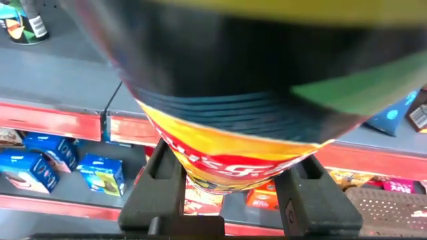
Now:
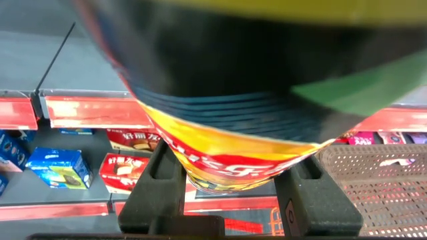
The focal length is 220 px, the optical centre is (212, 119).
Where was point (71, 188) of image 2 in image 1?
[107, 193]
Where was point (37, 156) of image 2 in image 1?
[86, 161]
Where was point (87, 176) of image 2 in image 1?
[122, 184]
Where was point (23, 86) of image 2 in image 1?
[96, 106]
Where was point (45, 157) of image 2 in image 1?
[93, 163]
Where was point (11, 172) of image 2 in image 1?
[62, 171]
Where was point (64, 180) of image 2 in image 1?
[103, 185]
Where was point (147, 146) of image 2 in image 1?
hidden
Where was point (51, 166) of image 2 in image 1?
[96, 171]
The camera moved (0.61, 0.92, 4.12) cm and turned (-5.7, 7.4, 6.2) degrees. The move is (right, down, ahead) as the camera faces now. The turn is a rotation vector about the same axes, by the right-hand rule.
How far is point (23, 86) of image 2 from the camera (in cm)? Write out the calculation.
Match in image 1: (96, 106)
Lens distortion: small
Without the rotation = (96, 106) rotated by (5.7, -7.4, -6.2) degrees = (54, 97)
Shift in x = 54 − 23 = 31 px
Pixels from centre = 54 − 212 = -158 px
Depth = (focal length × move right − pixels from centre × move ahead) / shift = (220 × 0.61 − (-158) × 4.12) / 31 = (134.2 − (-650.96)) / 31 = 785.16 / 31 = 25.3 cm
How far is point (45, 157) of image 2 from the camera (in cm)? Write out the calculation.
Match in image 1: (93, 163)
Lens distortion: small
Without the rotation = (93, 163) rotated by (5.7, -7.4, -6.2) degrees = (61, 158)
Shift in x = 61 − 45 = 16 px
Pixels from centre = 61 − 212 = -151 px
Depth = (focal length × move right − pixels from centre × move ahead) / shift = (220 × 0.61 − (-151) × 4.12) / 16 = (134.2 − (-622.12)) / 16 = 756.32 / 16 = 47.3 cm
